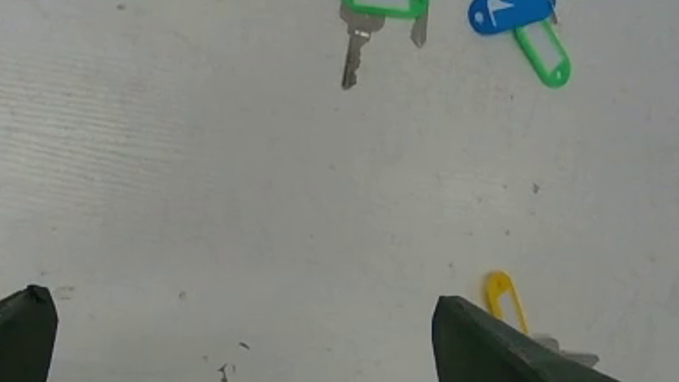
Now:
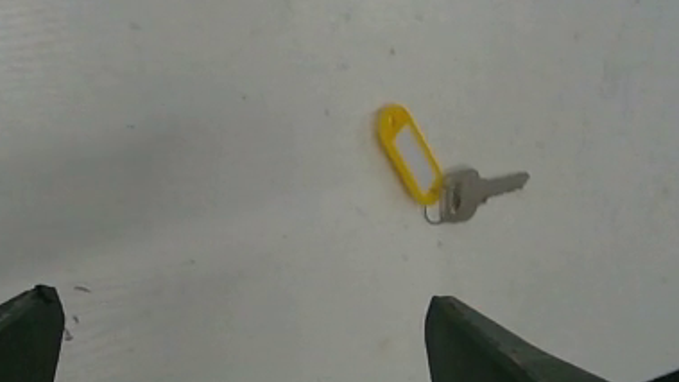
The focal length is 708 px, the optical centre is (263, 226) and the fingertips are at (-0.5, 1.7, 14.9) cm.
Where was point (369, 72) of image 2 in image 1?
[488, 244]
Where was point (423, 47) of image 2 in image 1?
[531, 235]
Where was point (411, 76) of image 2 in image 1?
[518, 255]
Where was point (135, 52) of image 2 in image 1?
[327, 185]
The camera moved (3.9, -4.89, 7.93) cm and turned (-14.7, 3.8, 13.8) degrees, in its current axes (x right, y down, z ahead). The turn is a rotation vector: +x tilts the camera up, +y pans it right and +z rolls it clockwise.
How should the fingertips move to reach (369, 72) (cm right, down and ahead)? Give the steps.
Same point in image 1: (488, 244)
Lens distortion: small
With the camera's turn undone = (488, 244) rotated by (14.7, -3.8, -13.8) degrees = (420, 12)
Shift in y = 12 - 72 = -60 px
Pixels from centre = 12 - 226 = -214 px
Depth = (focal length * move down - pixels from centre * move ahead) / shift = (708 * (-4.89) - (-214) * 7.93) / (-60) = (-3462.12 - (-1697.02)) / (-60) = -1765.1 / (-60) = 29.4 cm
Right of the camera = (x - centre x) * depth / focal length = (369 - 263) * 29.4 / 708 = 4.4 cm
Down from the camera = (y - centre y) * depth / focal length = (72 - 226) * 29.4 / 708 = -6.4 cm
From the fingertips = (right, down, depth) - fingertips = (4.4, -6.4, 29.4) - (-0.5, 1.7, 14.9) = (4.9, -8.1, 14.5) cm
Between the fingers? no
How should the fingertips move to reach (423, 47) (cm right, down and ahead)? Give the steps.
Same point in image 1: (531, 235)
Lens distortion: small
With the camera's turn undone = (531, 235) rotated by (14.7, -3.8, -13.8) degrees = (461, -7)
Shift in y = -7 - 47 = -54 px
Pixels from centre = -7 - 226 = -233 px
Depth = (focal length * move down - pixels from centre * move ahead) / shift = (708 * (-4.89) - (-233) * 7.93) / (-54) = (-3462.12 - (-1847.69)) / (-54) = -1614.43 / (-54) = 29.9 cm
Right of the camera = (x - centre x) * depth / focal length = (423 - 263) * 29.9 / 708 = 6.8 cm
Down from the camera = (y - centre y) * depth / focal length = (47 - 226) * 29.9 / 708 = -7.6 cm
From the fingertips = (right, down, depth) - fingertips = (6.8, -7.6, 29.9) - (-0.5, 1.7, 14.9) = (7.3, -9.3, 15.0) cm
Between the fingers? no
